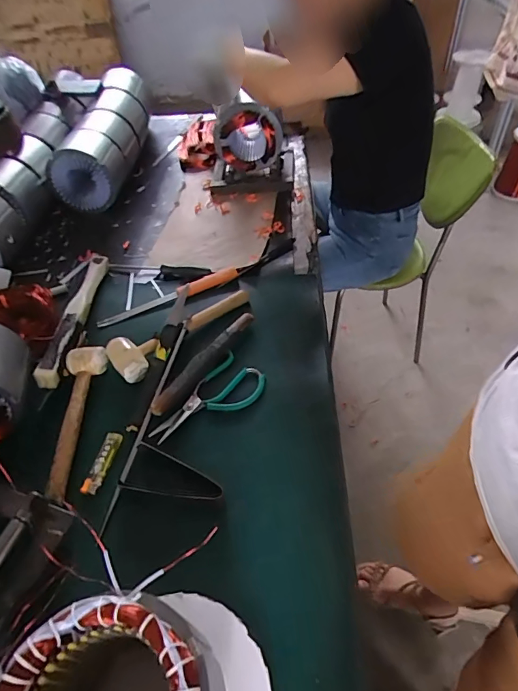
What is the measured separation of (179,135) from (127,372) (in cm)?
111.0

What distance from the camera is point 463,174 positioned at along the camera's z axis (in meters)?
1.203

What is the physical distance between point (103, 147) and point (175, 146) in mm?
372

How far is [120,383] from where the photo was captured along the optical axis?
0.683 m

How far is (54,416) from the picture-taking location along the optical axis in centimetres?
66.1

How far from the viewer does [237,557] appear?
0.552m

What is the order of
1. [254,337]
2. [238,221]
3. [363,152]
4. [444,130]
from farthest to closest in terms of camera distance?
[444,130], [363,152], [238,221], [254,337]

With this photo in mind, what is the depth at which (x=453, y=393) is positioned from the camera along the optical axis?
1539 millimetres

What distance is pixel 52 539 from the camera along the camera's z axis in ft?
1.656

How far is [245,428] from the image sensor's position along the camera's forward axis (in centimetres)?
63.2

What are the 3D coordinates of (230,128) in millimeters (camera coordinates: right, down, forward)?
(-69, -532, 1049)

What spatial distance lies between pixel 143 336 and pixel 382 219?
2.585 feet

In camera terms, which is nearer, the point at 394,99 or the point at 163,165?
the point at 394,99

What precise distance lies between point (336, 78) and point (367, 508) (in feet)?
3.743

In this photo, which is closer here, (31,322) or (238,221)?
(31,322)

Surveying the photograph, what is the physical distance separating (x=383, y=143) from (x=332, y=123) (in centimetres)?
22.9

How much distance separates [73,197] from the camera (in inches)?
42.40

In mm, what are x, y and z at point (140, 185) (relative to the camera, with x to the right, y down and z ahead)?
(-340, -461, 1228)

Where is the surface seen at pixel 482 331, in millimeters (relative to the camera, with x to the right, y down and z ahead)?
(873, -55, 1673)

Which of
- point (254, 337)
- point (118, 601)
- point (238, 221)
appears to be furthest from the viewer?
point (238, 221)

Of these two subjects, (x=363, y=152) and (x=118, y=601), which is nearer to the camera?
(x=118, y=601)

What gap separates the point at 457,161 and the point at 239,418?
106.0cm

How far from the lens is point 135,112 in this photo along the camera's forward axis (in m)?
1.257
